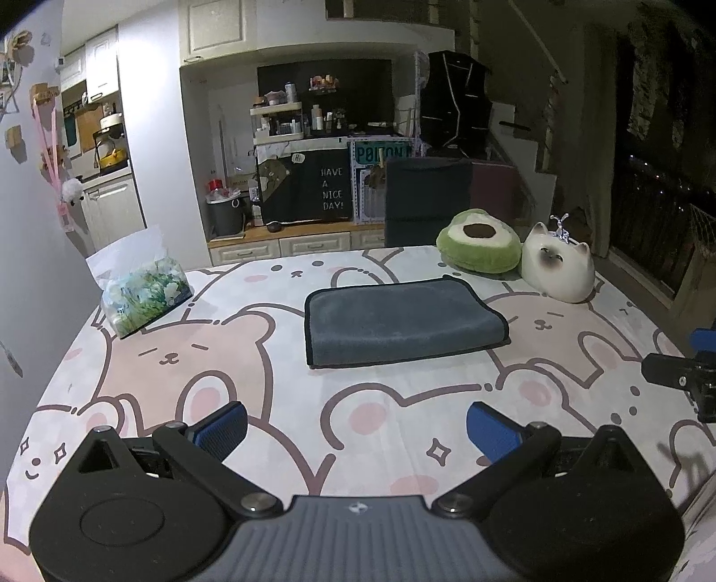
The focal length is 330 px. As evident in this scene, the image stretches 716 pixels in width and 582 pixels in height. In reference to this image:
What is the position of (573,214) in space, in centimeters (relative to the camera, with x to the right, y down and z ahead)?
(211.7, -110.5, 263.9)

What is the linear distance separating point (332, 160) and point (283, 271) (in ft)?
5.293

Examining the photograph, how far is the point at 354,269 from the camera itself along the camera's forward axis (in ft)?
2.188

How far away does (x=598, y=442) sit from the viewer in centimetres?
7.4

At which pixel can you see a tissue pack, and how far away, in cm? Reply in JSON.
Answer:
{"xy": [143, 290], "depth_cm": 52.8}

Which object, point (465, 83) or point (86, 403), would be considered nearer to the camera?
point (86, 403)

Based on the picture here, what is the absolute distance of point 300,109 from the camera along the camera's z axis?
175.9cm

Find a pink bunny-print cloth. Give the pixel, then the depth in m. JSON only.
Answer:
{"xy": [215, 358], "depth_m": 0.470}

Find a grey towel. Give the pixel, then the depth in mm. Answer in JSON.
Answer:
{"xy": [401, 319], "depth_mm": 513}

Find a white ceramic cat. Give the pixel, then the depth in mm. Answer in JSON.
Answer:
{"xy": [560, 263], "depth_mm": 540}

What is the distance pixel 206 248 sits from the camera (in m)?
2.119

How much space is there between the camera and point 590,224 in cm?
244.2

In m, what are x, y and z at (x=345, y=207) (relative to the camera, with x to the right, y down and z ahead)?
(-0.081, -0.818, 2.177)

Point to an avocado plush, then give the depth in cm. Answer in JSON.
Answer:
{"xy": [479, 241], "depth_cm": 60.0}

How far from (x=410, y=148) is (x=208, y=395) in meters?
2.045

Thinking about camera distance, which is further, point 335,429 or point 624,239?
point 624,239

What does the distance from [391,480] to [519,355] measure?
276 millimetres

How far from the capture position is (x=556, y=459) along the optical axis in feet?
0.276

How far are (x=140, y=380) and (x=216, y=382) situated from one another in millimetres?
136

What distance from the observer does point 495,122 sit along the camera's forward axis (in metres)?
1.795

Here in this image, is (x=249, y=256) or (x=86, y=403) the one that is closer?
(x=86, y=403)

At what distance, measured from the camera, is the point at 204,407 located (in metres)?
0.395
